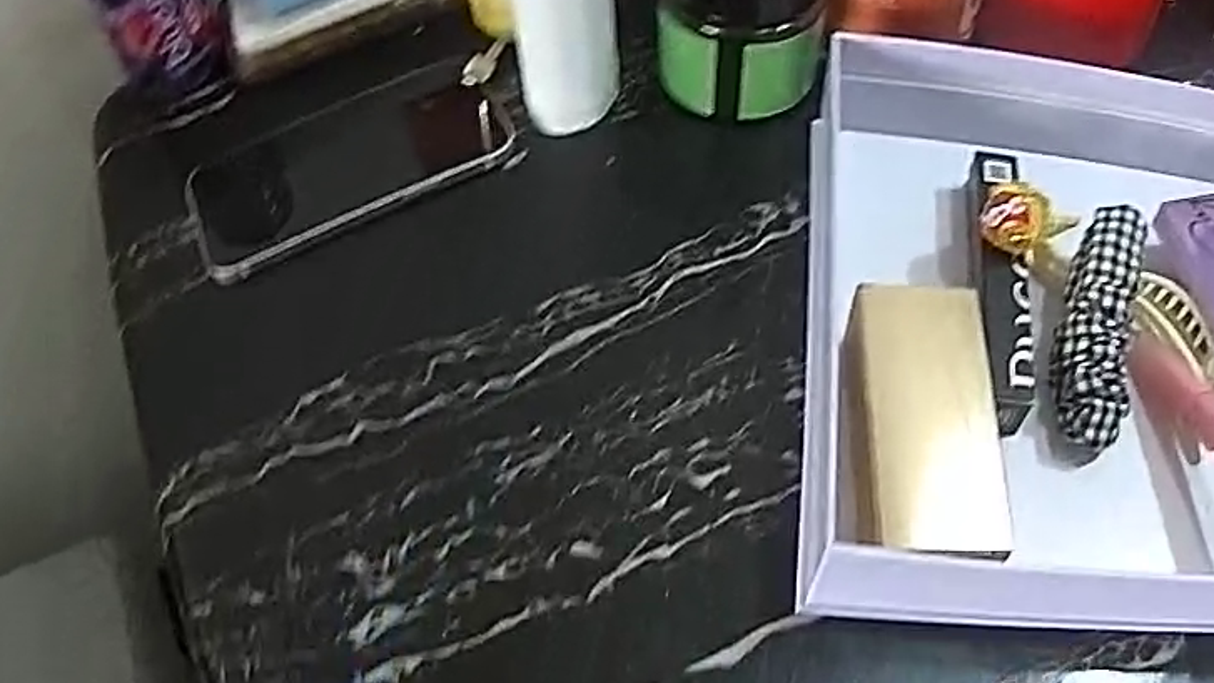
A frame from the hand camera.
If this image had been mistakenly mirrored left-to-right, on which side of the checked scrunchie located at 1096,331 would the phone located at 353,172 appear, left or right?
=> right
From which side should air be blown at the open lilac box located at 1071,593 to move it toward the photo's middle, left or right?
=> right
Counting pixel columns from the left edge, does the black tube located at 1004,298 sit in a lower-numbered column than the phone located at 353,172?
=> no
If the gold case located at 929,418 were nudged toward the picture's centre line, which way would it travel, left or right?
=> left
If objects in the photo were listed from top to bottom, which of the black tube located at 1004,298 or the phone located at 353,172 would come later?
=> the black tube
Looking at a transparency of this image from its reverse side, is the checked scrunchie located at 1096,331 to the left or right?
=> left
